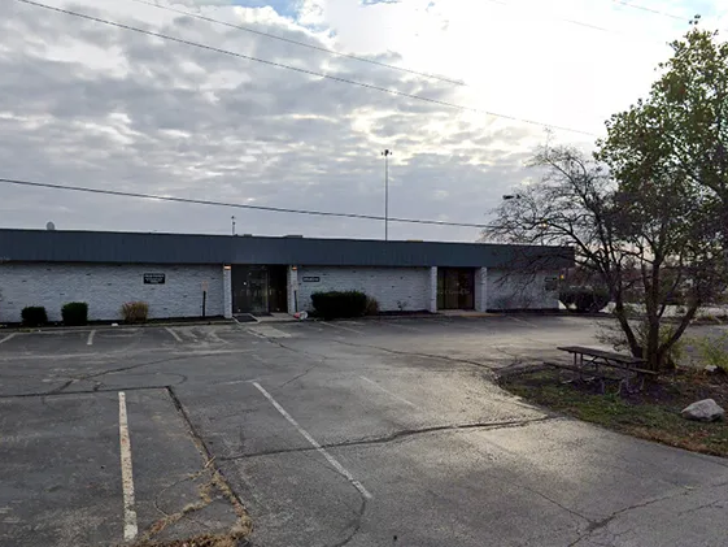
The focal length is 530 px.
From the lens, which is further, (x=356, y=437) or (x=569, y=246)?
(x=569, y=246)

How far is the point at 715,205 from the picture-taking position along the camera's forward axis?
10.9 metres

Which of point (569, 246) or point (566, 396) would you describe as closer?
point (566, 396)

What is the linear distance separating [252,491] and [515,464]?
2921mm

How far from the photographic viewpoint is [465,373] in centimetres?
1145

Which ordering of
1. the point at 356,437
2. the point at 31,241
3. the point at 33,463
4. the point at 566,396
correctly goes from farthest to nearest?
the point at 31,241
the point at 566,396
the point at 356,437
the point at 33,463

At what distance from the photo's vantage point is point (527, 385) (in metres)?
10.4

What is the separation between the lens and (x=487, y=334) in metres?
19.2

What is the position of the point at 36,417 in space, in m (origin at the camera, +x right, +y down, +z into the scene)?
(-4.58, 2.02, 7.12)

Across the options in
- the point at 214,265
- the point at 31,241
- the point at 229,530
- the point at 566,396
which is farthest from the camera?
the point at 214,265

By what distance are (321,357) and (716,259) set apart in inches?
330

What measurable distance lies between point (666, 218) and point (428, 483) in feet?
25.7

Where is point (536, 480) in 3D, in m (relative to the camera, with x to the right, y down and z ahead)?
(1.75, 2.11, 5.51)

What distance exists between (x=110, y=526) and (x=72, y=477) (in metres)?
1.31

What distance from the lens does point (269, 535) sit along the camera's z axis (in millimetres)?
4106

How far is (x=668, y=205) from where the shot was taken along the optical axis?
10.3 meters

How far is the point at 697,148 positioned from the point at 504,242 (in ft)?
22.3

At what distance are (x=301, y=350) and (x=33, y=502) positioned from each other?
391 inches

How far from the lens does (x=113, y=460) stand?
5.61 m

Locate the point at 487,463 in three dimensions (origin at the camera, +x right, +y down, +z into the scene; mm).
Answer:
(1361, 2110, 5963)

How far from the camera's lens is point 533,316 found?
27.5 metres

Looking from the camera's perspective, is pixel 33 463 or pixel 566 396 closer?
pixel 33 463

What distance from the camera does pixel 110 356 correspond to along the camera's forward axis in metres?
12.7
